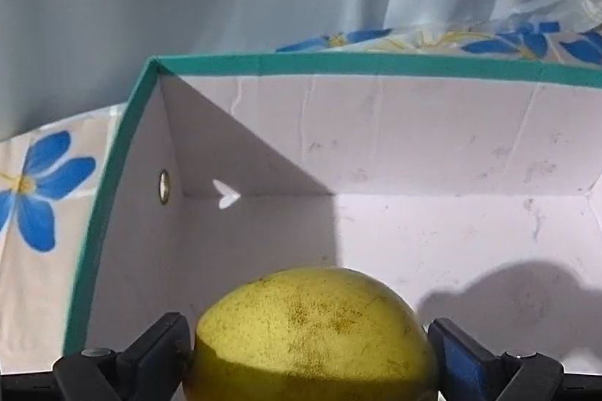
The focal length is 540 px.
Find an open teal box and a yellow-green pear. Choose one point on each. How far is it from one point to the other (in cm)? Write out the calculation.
Open teal box: pixel (377, 64), depth ≈ 27.0 cm
Yellow-green pear: pixel (304, 334), depth ≈ 11.6 cm
Gap across the image ≈ 10.4 cm
Depth gap = 27.0 − 11.6 = 15.4 cm
Total distance = √(gap across the image² + depth gap²) = √(10.4² + 15.4²) = 18.6 cm
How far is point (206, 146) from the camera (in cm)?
31.1
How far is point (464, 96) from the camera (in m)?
0.28
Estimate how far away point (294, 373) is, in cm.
11.2
